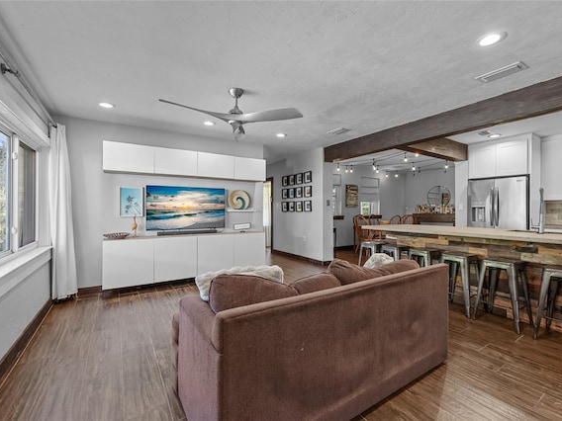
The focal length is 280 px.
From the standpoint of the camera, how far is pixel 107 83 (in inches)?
114

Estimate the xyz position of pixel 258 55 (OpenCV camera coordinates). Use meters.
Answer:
(-0.18, -1.29, 2.32)

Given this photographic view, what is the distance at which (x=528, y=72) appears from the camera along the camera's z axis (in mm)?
2498

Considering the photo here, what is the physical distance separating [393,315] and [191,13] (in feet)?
7.62

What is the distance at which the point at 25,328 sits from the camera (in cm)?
266

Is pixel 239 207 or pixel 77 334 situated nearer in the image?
pixel 77 334

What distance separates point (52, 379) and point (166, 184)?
3.05m

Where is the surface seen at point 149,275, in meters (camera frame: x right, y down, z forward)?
(-1.90, 0.95, 4.16)

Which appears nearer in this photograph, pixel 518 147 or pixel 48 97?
pixel 48 97

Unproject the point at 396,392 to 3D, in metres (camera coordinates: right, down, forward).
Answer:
(0.75, 1.19, 1.76)

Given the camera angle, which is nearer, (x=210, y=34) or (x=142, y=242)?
(x=210, y=34)

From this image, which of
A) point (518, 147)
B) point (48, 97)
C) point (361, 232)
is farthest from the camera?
point (361, 232)

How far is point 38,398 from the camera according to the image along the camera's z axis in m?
1.86

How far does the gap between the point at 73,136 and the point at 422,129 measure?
16.1ft

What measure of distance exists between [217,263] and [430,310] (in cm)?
349

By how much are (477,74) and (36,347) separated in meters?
4.72

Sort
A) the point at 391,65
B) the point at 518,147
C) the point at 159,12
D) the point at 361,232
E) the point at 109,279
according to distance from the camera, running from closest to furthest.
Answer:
the point at 159,12 → the point at 391,65 → the point at 109,279 → the point at 518,147 → the point at 361,232

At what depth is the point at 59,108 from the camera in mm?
3626

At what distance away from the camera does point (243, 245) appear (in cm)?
491

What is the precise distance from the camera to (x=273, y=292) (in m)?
1.39

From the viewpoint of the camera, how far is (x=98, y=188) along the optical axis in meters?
4.16

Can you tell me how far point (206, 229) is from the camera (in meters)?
4.88

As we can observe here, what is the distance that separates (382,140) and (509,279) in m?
2.70
